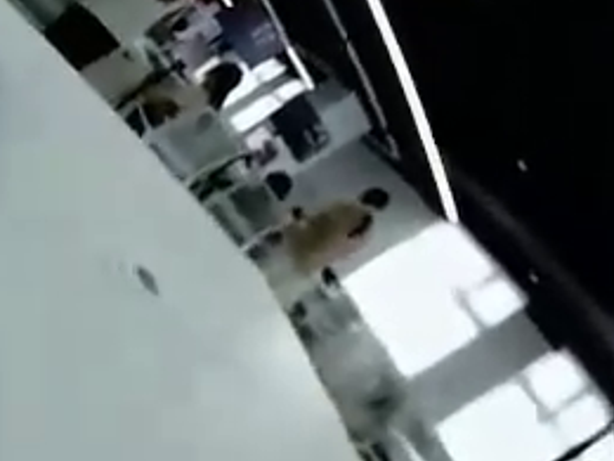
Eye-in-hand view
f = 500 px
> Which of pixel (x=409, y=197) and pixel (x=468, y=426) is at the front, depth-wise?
Pixel (x=468, y=426).
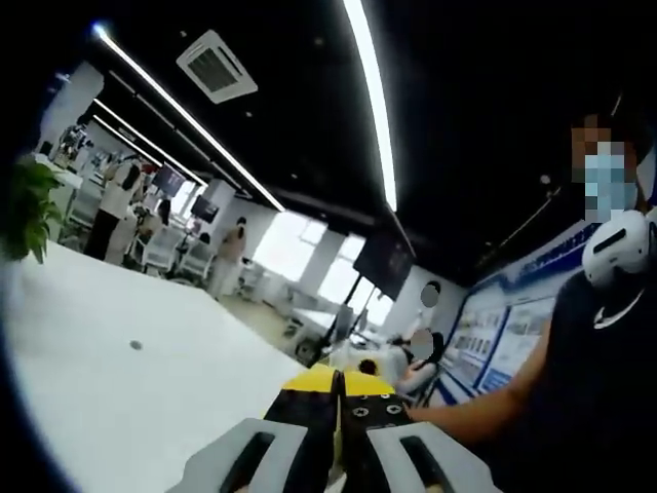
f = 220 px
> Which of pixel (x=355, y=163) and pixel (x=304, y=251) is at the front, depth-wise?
Pixel (x=355, y=163).
